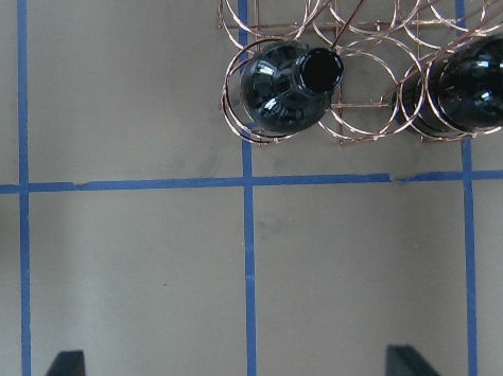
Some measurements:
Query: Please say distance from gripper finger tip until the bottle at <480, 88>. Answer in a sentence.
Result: From the end effector fingertips to the bottle at <480, 88> it is 31.8 centimetres.
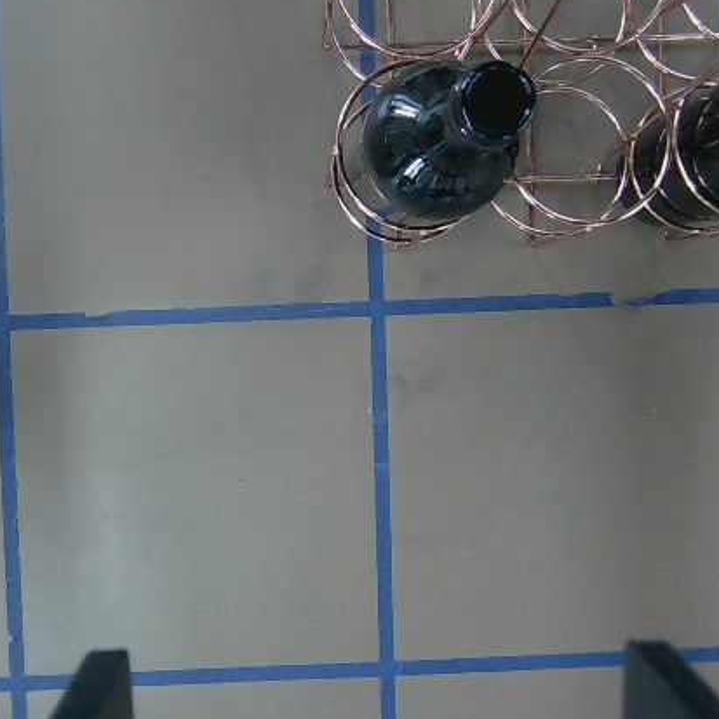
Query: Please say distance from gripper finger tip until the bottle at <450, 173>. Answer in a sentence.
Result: From the end effector fingertips to the bottle at <450, 173> it is 23.6 centimetres.
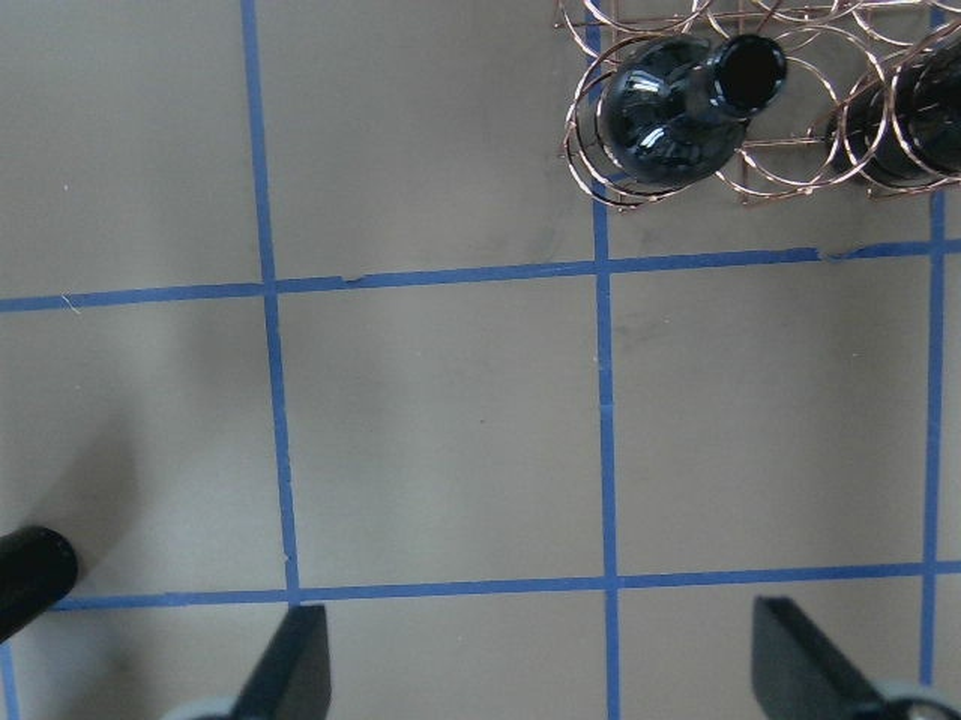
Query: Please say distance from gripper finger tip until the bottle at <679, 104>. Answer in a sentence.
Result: From the end effector fingertips to the bottle at <679, 104> it is 23.4 centimetres.
